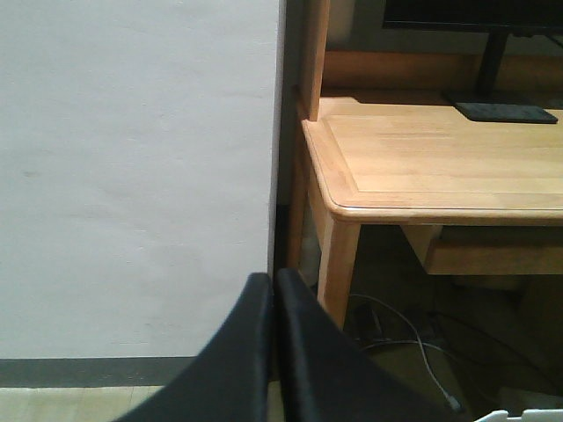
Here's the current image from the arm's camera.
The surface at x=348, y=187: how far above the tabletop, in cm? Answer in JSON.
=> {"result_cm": 0.0}
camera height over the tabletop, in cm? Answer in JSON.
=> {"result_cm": 29.4}
